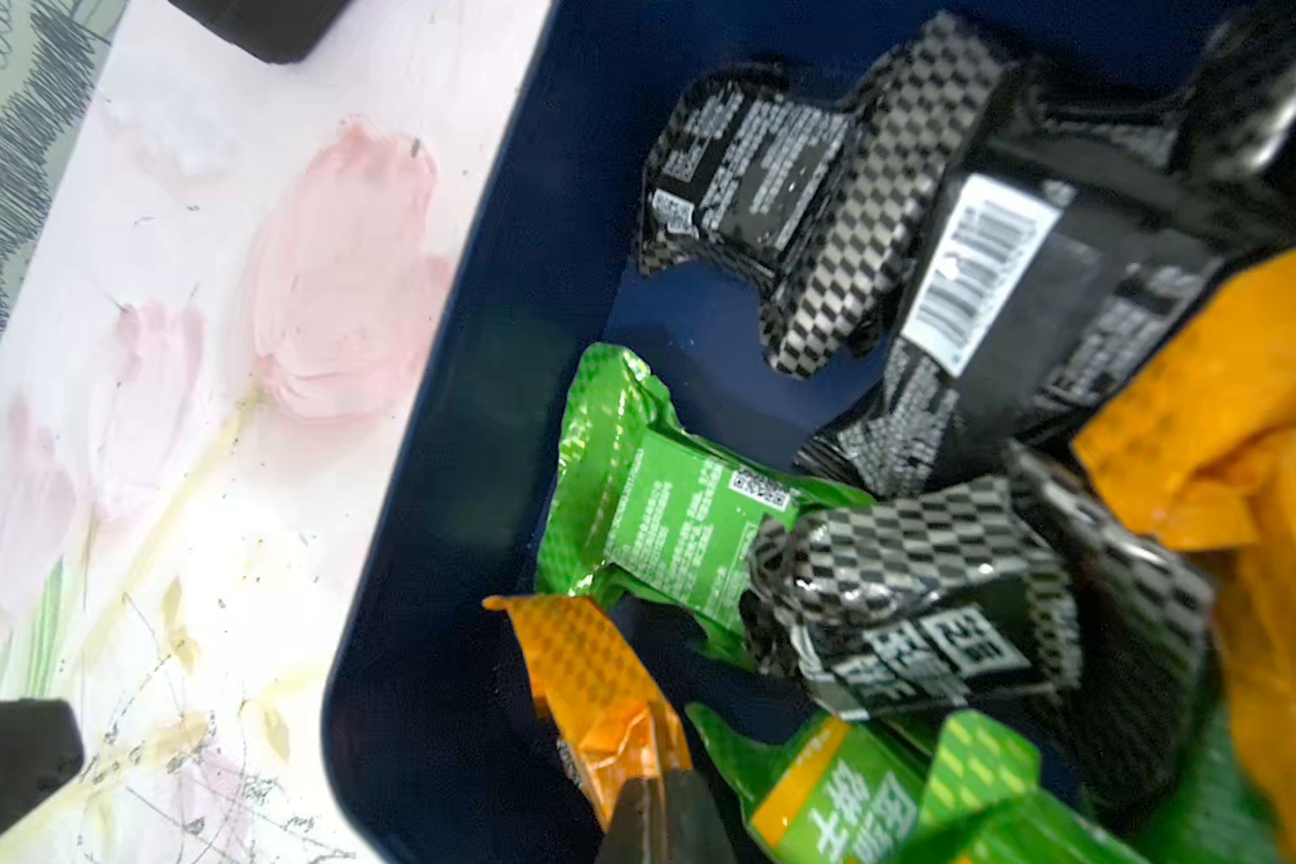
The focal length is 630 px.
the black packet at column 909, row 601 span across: 4 cm
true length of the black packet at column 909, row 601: 5 cm
